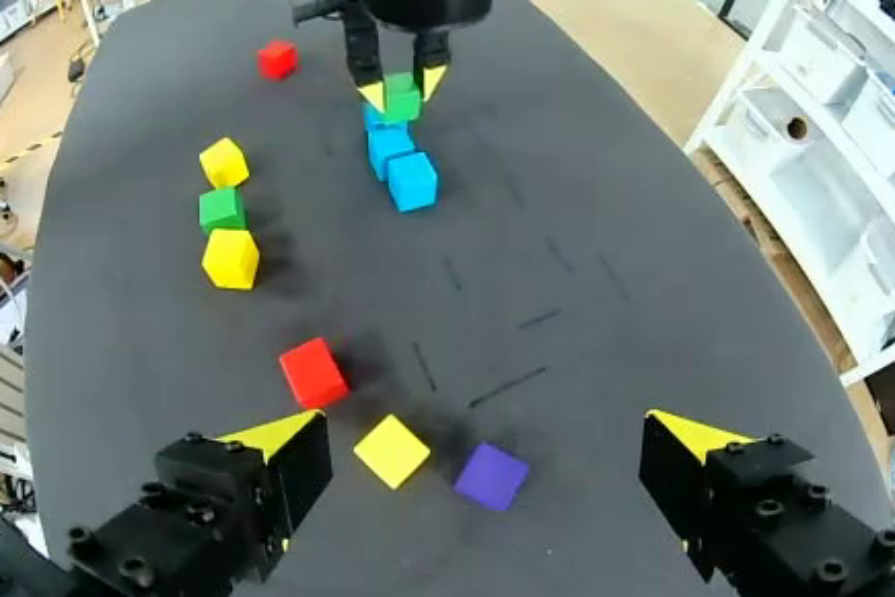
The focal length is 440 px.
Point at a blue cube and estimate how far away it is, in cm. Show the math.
Location: (412, 176)
Edge pixels: (406, 156), (420, 207)
Size in the image = √((420 − 406)² + (207 − 156)²) = 53 px
Physical size ≈ 4.1 cm
Distance from the camera = focal length × physical size ÷ size in the image = 440 × 4.1 ÷ 53 = 34.0 cm
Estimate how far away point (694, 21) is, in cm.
243.6
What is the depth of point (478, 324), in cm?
29.3
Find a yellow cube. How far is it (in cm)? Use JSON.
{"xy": [389, 449], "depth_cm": 21.2}
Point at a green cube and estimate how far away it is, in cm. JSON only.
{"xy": [221, 206], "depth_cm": 26.8}
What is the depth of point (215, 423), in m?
0.221
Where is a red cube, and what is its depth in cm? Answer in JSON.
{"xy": [311, 371], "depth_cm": 22.5}
